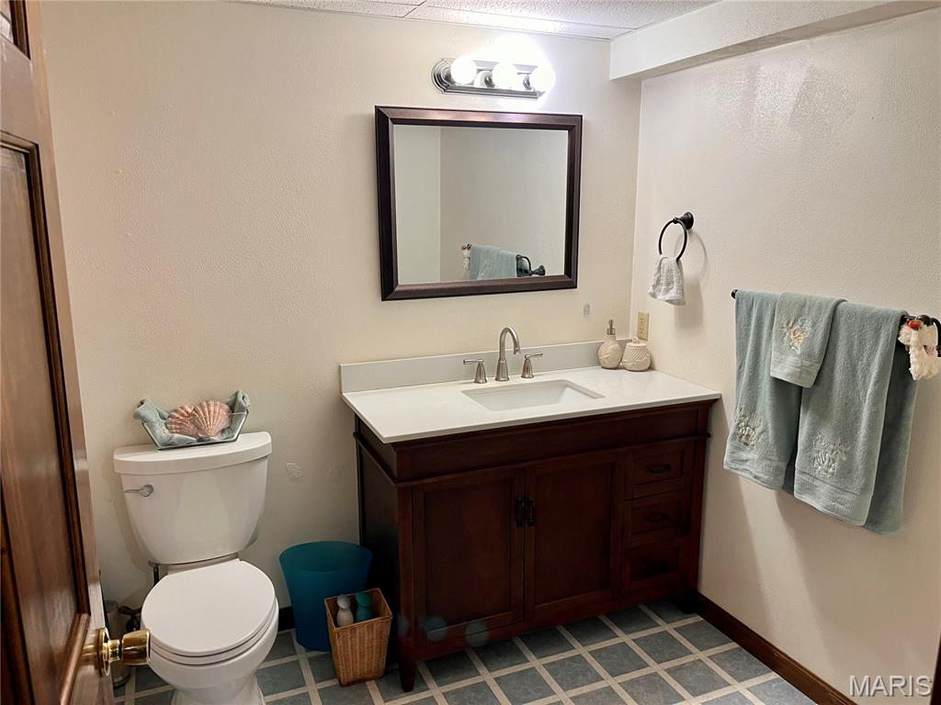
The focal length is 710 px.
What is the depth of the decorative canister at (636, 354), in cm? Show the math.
Edges: (636, 337), (636, 371)
Actual span ≈ 14.1 cm
Span in pixels = 371 − 337 = 34 px
Depth = focal length × actual span ÷ span in pixels = 710 × 14.1 ÷ 34 = 294.4 cm
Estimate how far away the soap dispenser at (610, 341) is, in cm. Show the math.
Edges: (610, 319), (610, 369)
Actual span ≈ 21.2 cm
Span in pixels = 369 − 319 = 50 px
Depth = focal length × actual span ÷ span in pixels = 710 × 21.2 ÷ 50 = 301.0 cm
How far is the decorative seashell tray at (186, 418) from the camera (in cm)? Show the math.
Edges: (133, 416), (249, 407)
Actual span ≈ 38.6 cm
Span in pixels = √((249 − 133)² + (416 − 407)²) = 116 px
Depth = focal length × actual span ÷ span in pixels = 710 × 38.6 ÷ 116 = 236.3 cm
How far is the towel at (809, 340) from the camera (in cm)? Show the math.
Edges: (811, 295), (787, 382)
Actual span ≈ 26.7 cm
Span in pixels = √((811 − 787)² + (382 − 295)²) = 90 px
Depth = focal length × actual span ÷ span in pixels = 710 × 26.7 ÷ 90 = 210.6 cm
